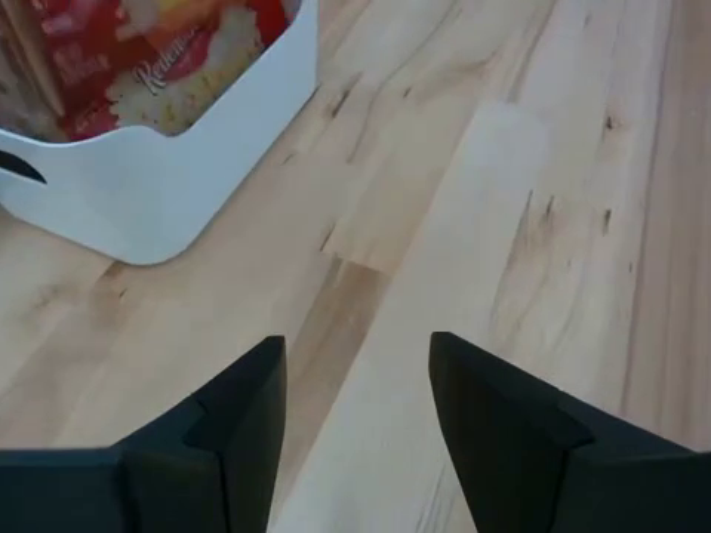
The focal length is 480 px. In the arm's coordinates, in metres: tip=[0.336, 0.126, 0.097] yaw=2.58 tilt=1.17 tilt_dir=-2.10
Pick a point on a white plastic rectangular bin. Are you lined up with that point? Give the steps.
White plastic rectangular bin: at (128, 190)
Spot straight below the gripper: (360, 487)
Error right in the image ≈ -0.087 m
Error up in the image ≈ 0.097 m
Image right, in the arm's axes = (cos(yaw), sin(yaw)) = (cos(2.58), sin(2.58)) = (-0.846, 0.533)
Image up, in the arm's axes = (-sin(yaw), cos(yaw)) = (-0.533, -0.846)
Move = error right × image right + error up × image up = -0.087 × (-0.846, 0.533) + 0.097 × (-0.533, -0.846) = (0.022, -0.128) m
Target = tip + move = (0.336, 0.126) + (0.022, -0.128) = (0.358, -0.002) m
Distance to move = √(0.022² + (-0.128)²) = 0.130 m
Lined up (within 0.02 m)? 0.130 ≥ 0.02, so no
